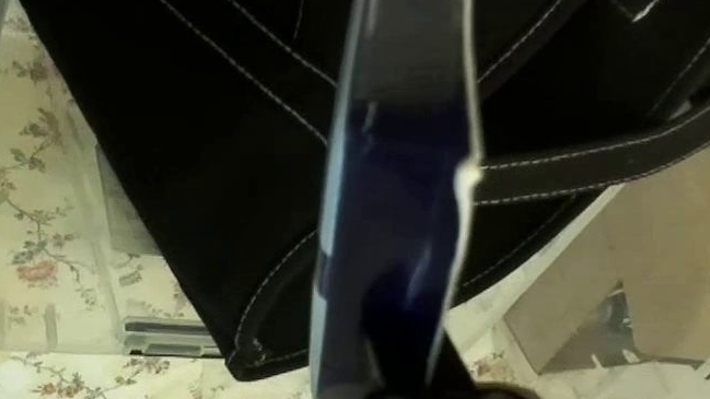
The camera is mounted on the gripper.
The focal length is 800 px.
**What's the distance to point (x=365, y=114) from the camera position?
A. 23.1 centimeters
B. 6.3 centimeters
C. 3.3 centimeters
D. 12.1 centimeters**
D. 12.1 centimeters

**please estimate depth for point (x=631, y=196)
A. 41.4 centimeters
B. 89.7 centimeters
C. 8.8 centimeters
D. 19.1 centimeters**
B. 89.7 centimeters

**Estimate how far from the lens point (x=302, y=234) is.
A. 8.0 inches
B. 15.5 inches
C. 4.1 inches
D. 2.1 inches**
B. 15.5 inches

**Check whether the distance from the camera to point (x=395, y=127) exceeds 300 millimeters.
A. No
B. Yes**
A. No

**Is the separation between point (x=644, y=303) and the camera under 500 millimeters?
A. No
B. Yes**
A. No

